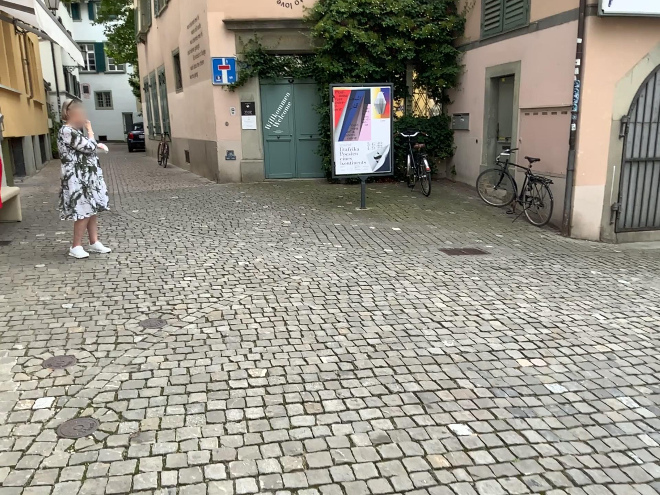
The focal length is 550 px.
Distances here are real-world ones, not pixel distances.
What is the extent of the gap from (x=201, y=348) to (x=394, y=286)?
2.02m

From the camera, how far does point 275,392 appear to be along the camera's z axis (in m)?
2.95

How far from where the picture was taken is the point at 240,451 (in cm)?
242

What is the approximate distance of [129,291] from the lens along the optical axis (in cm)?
455

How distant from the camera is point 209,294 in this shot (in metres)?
4.53

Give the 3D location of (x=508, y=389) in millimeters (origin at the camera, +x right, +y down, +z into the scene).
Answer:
(1034, 798, 3090)

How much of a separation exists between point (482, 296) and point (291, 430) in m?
2.65

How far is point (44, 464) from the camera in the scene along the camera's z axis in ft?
7.52

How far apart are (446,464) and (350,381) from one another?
84 centimetres

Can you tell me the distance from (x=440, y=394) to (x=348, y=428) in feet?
2.08

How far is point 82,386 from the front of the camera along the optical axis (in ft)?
9.69

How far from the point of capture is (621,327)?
4.12 metres

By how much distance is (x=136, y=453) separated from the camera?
238 centimetres

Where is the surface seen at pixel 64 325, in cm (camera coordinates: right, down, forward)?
(-180, 53, 380)

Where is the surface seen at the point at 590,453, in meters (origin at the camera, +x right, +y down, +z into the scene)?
(1.22, 0.95, 2.52)

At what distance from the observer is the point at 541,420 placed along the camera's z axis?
2785 millimetres

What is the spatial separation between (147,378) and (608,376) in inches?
107
